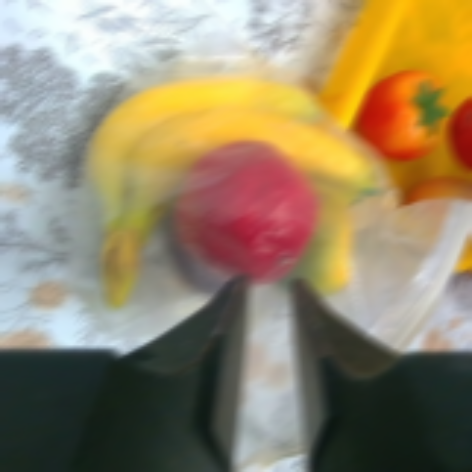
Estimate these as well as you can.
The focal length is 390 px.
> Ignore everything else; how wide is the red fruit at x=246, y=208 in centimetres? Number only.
6.9
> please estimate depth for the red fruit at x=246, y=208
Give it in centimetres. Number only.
18.2
